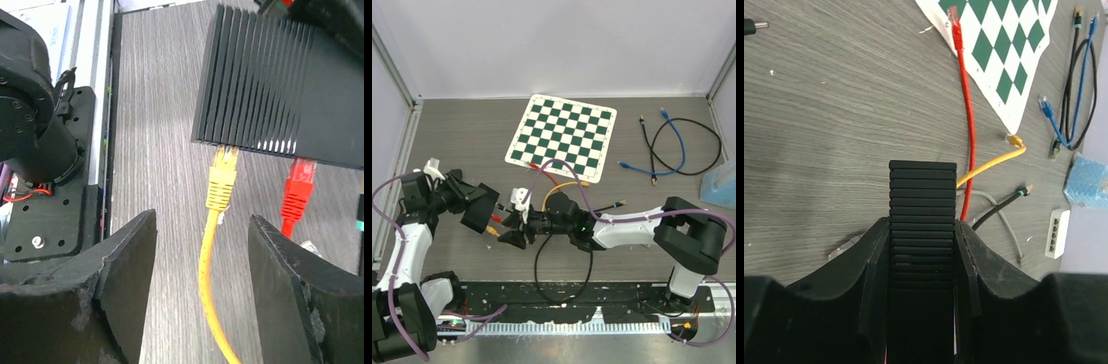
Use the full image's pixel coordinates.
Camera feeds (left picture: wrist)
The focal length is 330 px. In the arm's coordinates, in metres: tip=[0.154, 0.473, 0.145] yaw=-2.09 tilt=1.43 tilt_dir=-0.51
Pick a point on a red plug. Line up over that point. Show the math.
Red plug: pixel (298, 190)
Spot straight below the gripper: (220, 289)
Gap right in the image ≈ 0.051 m
Gap up in the image ≈ 0.026 m
Image right, in the arm's axes = (cos(yaw), sin(yaw)) = (cos(-2.09), sin(-2.09)) = (-0.496, -0.868)
Image up, in the arm's axes = (-sin(yaw), cos(yaw)) = (0.868, -0.496)
Move = gap right · image right + gap up · image up = 0.051 · (-0.496, -0.868) + 0.026 · (0.868, -0.496) = (-0.003, -0.057) m
New position = tip + move = (0.154, 0.473) + (-0.003, -0.057) = (0.151, 0.416) m
Distance to move = √((-0.003)² + (-0.057)²) = 0.057 m
Lined up to begin with (within 0.02 m)? 0.057 ≥ 0.02, so no
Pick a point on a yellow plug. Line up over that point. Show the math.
Yellow plug: pixel (221, 178)
Spot straight below the gripper: (220, 289)
Gap right in the image ≈ 0.011 m
Gap up in the image ≈ 0.026 m
Image right, in the arm's axes = (cos(yaw), sin(yaw)) = (cos(-2.09), sin(-2.09)) = (-0.496, -0.868)
Image up, in the arm's axes = (-sin(yaw), cos(yaw)) = (0.868, -0.496)
Move = gap right · image right + gap up · image up = 0.011 · (-0.496, -0.868) + 0.026 · (0.868, -0.496) = (0.017, -0.022) m
New position = tip + move = (0.154, 0.473) + (0.017, -0.022) = (0.171, 0.451) m
Distance to move = √(0.017² + (-0.022)²) = 0.028 m
Lined up to begin with (within 0.02 m)? 0.028 ≥ 0.02, so no
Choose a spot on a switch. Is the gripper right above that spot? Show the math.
Switch: pixel (330, 99)
Spot straight below the gripper: (220, 289)
Gap right in the image ≈ 0.068 m
Gap up in the image ≈ 0.058 m
Image right, in the arm's axes = (cos(yaw), sin(yaw)) = (cos(-2.09), sin(-2.09)) = (-0.496, -0.868)
Image up, in the arm's axes = (-sin(yaw), cos(yaw)) = (0.868, -0.496)
Move = gap right · image right + gap up · image up = 0.068 · (-0.496, -0.868) + 0.058 · (0.868, -0.496) = (0.017, -0.088) m
New position = tip + move = (0.154, 0.473) + (0.017, -0.088) = (0.171, 0.385) m
Distance to move = √(0.017² + (-0.088)²) = 0.090 m
Lined up (within 0.02 m)? 0.090 ≥ 0.02, so no
